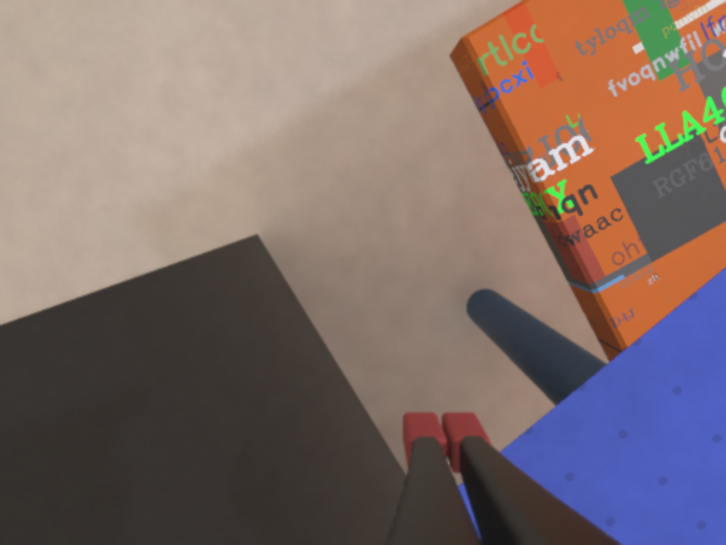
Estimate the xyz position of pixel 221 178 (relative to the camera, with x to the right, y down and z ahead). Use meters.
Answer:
(-0.324, -0.216, 1.109)

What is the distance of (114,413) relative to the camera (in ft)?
1.18

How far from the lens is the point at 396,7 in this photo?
1.06 m

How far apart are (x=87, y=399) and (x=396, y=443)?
38.44 inches

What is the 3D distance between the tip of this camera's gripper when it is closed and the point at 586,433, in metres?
0.14

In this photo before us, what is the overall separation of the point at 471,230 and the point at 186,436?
2.805 ft

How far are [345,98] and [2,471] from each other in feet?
3.22

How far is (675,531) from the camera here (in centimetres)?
23.5

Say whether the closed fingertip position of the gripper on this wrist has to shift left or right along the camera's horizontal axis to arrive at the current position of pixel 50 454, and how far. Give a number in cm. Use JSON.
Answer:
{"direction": "left", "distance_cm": 20.8}

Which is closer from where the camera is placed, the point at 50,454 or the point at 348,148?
the point at 50,454

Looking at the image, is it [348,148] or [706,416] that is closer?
[706,416]

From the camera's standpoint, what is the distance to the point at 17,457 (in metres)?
0.27

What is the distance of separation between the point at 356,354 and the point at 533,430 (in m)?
0.96

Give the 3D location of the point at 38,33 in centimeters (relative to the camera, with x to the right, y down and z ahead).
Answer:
(-70.8, -52.2, 105.5)

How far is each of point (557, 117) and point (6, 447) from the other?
0.33 metres

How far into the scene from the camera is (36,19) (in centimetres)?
105.1

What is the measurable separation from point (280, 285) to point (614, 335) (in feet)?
2.91

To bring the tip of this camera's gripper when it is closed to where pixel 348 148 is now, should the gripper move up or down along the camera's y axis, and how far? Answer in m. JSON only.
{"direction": "up", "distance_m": 0.324}

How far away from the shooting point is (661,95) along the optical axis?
0.672ft

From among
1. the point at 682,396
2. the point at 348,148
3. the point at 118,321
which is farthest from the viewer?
the point at 348,148

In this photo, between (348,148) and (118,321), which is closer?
(118,321)

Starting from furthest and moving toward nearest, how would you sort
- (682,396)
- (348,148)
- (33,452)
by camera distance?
1. (348,148)
2. (33,452)
3. (682,396)

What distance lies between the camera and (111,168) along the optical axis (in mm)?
1100

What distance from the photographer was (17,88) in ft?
3.51

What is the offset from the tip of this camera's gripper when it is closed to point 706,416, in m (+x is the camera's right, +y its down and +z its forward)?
(0.141, 0.027, 0.101)

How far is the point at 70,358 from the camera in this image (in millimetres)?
348

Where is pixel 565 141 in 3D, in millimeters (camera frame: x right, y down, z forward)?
(87, -56, 207)
